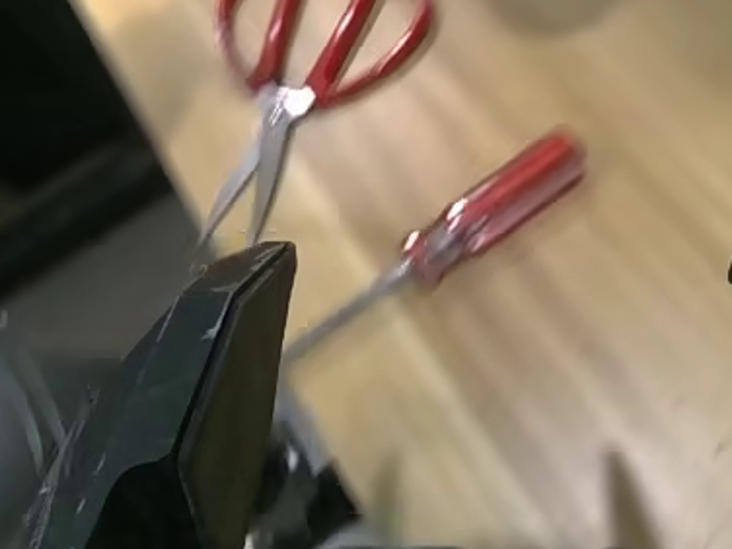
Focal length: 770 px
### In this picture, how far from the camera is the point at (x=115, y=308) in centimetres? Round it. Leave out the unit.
107

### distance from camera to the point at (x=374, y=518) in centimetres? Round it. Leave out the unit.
29

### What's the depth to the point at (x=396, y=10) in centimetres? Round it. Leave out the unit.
37

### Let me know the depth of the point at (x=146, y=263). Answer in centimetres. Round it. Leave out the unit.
109

